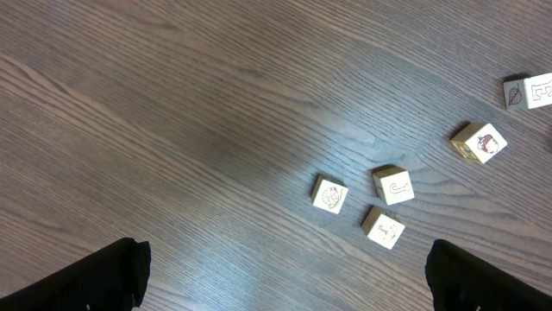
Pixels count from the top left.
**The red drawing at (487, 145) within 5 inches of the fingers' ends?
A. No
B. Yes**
A. No

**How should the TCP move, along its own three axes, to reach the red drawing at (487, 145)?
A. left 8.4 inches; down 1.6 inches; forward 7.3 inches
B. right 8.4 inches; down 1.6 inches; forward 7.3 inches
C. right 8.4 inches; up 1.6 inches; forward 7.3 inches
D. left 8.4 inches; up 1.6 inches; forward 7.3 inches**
B. right 8.4 inches; down 1.6 inches; forward 7.3 inches

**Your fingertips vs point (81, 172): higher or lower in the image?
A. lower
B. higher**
A. lower

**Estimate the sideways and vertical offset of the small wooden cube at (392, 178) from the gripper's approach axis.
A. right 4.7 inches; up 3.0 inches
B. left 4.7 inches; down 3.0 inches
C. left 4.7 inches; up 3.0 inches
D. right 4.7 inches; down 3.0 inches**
D. right 4.7 inches; down 3.0 inches

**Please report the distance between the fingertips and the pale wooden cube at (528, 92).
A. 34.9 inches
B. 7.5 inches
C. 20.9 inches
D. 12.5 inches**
D. 12.5 inches

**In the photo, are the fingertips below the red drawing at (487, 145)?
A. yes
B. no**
A. yes

